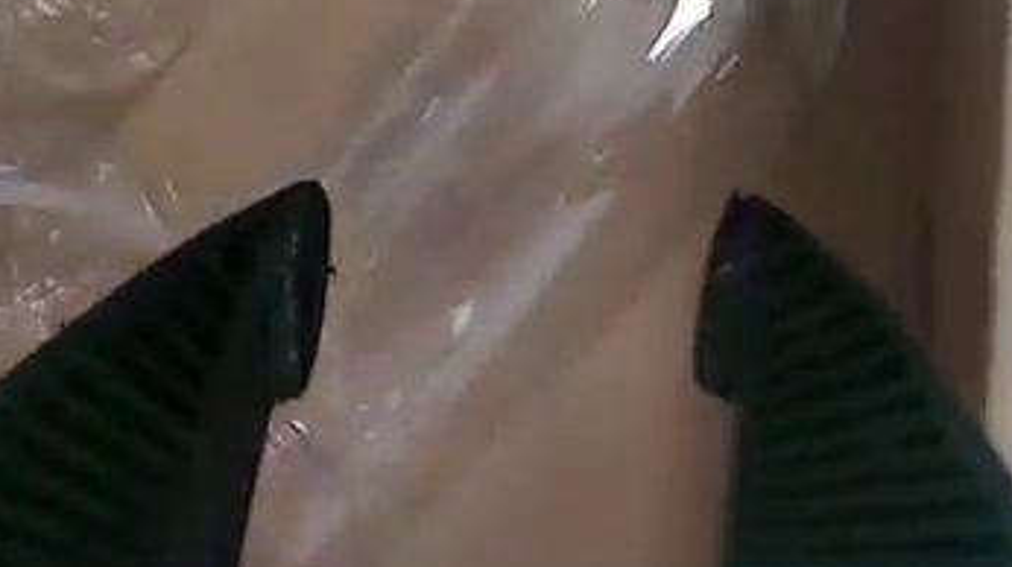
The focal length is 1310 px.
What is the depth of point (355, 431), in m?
0.208
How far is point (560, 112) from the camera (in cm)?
20.1
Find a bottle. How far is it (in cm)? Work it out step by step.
Location: (583, 106)
Edges: (385, 85), (694, 218)
Apparent size = √((694 − 385)² + (218 − 85)²) = 336 px
Real size ≈ 5.2 cm
Distance = focal length × real size / apparent size = 1310 × 5.2 / 336 = 20.3 cm
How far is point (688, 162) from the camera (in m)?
0.196
